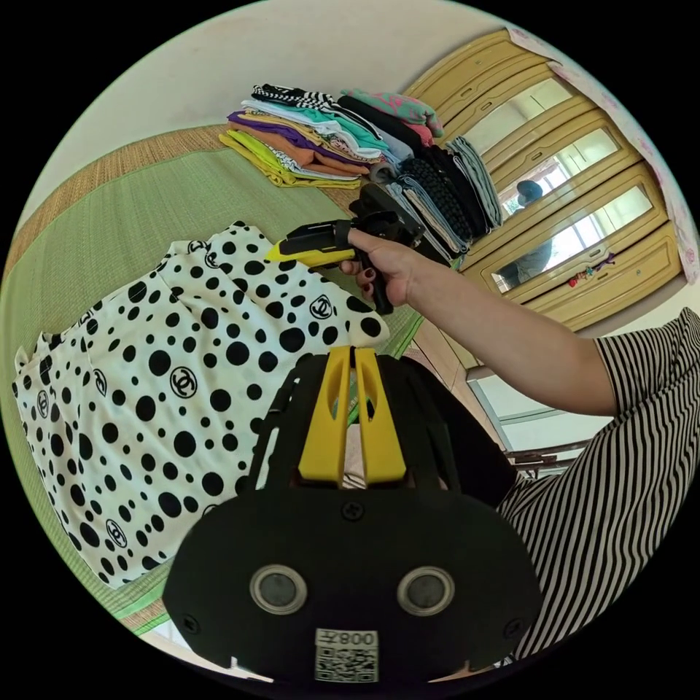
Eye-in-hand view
Does the camera see the spot at (x=316, y=469) from a shorter distance than the spot at (x=297, y=176)? Answer in JSON. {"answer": true}
Let me know the depth of the spot at (x=293, y=268). I need it in millimeters. No need to be exact. Answer in JSON. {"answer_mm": 276}
Compute the depth difference, the spot at (x=497, y=430) minus the spot at (x=513, y=245). I need it in millimeters. No need to be exact. Answer in JSON. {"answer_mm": 663}
What's the camera's distance to the spot at (x=248, y=308)? I need it in millimeters. No need to be exact. Answer in JSON. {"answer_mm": 242}
